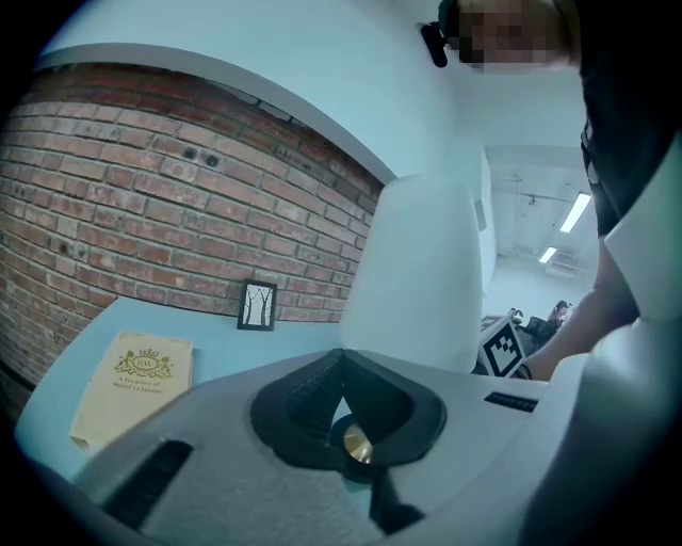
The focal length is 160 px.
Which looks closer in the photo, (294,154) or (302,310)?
(294,154)

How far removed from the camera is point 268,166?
0.427 meters

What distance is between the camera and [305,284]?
23.59 inches

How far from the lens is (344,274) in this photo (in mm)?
702

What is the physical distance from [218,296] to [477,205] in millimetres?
1310

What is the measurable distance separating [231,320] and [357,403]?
50.3 cm

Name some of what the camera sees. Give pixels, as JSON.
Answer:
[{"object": "shade", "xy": [416, 277]}]

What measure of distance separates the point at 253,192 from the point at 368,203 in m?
0.476

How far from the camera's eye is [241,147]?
1.197ft

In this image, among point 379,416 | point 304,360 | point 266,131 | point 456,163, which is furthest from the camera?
point 456,163

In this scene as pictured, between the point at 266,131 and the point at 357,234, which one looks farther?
the point at 357,234

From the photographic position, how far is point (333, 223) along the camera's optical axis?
611 mm

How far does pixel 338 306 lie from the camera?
0.721 meters

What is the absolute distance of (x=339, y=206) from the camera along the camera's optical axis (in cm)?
61.0

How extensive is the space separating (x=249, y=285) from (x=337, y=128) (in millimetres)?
558

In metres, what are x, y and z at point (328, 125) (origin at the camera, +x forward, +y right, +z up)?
(0.393, -0.036, 0.444)

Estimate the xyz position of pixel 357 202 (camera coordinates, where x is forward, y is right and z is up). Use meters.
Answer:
(0.656, 0.073, 0.292)

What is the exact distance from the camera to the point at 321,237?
59.6 centimetres
